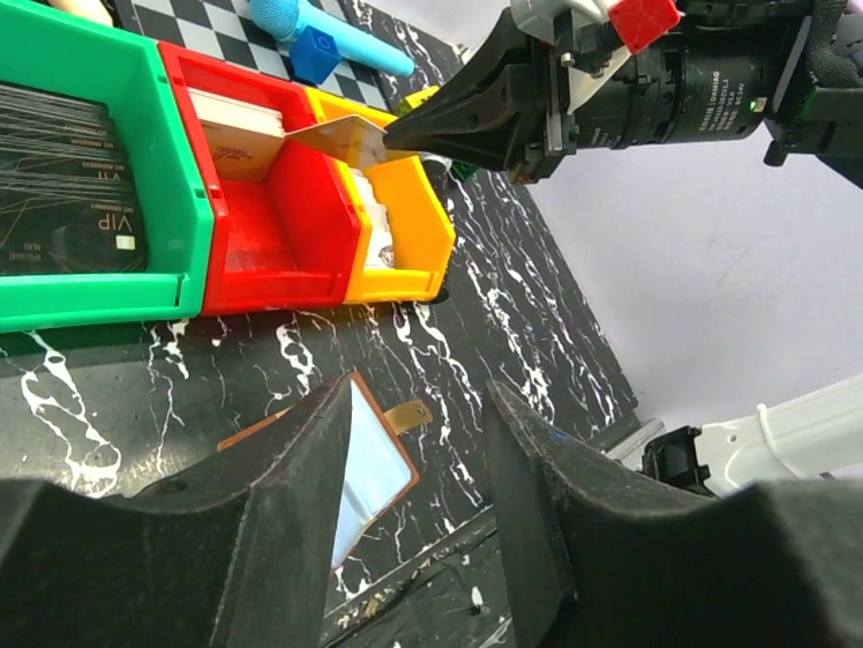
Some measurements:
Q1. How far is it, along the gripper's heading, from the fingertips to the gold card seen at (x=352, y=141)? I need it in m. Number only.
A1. 0.236

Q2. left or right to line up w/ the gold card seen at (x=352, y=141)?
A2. left

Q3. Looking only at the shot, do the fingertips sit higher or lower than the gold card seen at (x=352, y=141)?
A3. lower

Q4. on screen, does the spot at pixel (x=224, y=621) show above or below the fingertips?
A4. below

